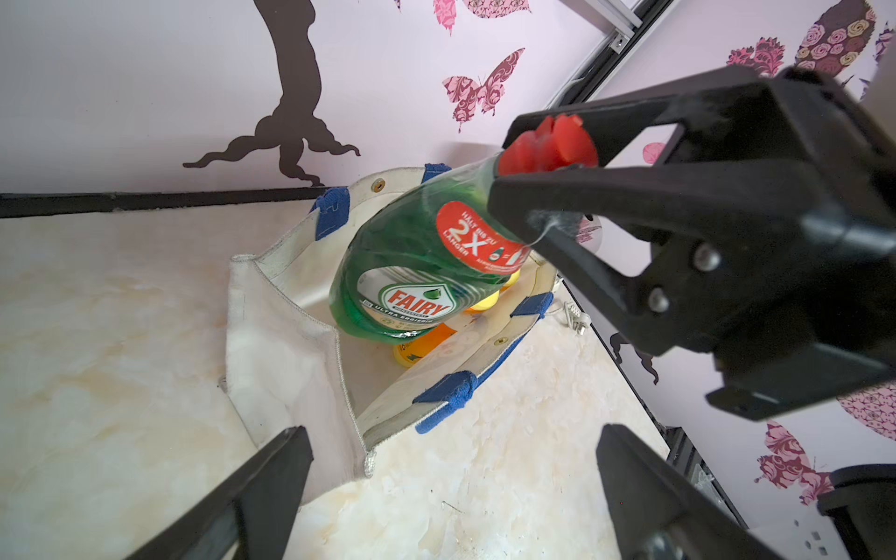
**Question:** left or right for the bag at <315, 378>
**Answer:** Left

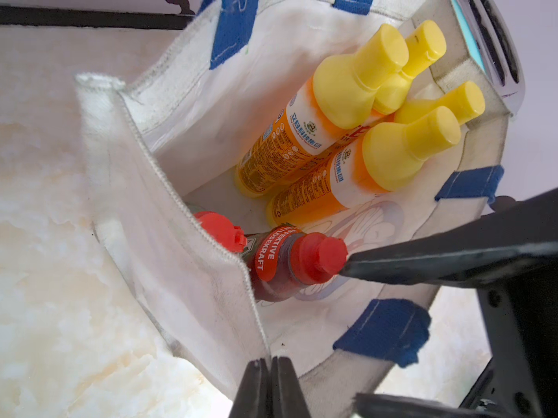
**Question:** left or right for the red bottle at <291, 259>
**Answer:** Right

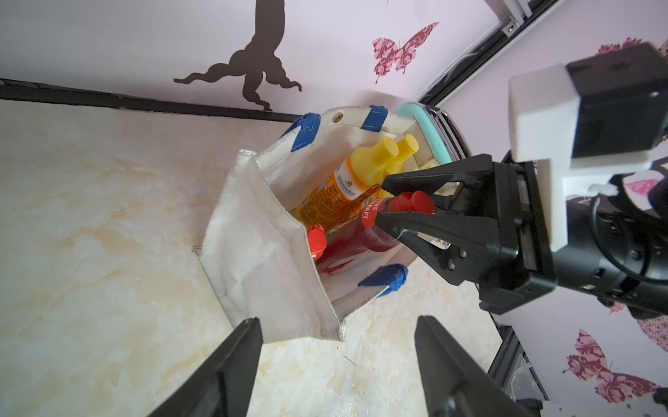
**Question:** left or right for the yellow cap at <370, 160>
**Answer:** Right

